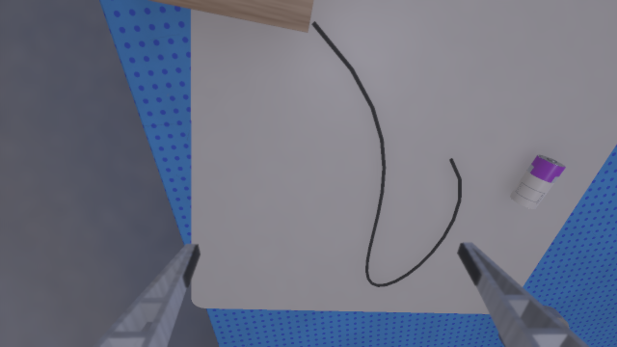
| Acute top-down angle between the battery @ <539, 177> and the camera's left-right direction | 73 degrees |
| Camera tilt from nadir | 30 degrees |
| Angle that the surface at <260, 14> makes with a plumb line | 90 degrees |
